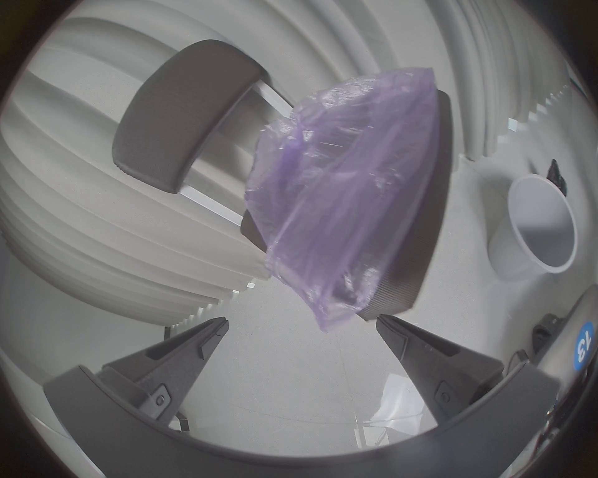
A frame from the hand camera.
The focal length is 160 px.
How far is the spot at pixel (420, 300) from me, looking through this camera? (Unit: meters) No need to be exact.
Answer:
0.42
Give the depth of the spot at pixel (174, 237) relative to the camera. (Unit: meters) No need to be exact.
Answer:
0.51
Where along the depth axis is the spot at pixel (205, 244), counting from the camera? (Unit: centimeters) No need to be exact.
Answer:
60
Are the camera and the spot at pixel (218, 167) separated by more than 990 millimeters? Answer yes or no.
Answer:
No
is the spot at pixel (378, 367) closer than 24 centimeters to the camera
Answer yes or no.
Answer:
No
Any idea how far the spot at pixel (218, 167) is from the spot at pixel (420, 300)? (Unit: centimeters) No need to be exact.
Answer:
74
